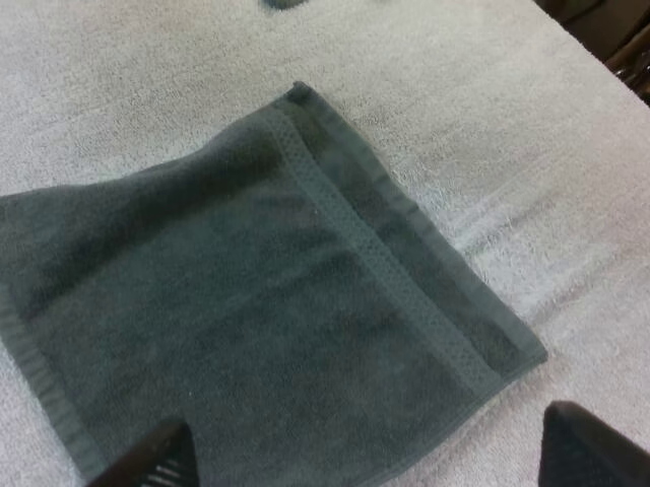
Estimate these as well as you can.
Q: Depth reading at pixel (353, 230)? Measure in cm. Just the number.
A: 39.3
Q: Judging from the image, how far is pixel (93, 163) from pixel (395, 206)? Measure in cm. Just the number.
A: 19.3
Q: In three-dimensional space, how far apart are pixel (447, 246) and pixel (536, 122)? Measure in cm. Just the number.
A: 14.5
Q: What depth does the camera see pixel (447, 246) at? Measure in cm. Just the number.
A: 40.2
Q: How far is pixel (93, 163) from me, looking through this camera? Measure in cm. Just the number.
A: 38.5
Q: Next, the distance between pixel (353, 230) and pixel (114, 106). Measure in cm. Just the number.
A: 17.8
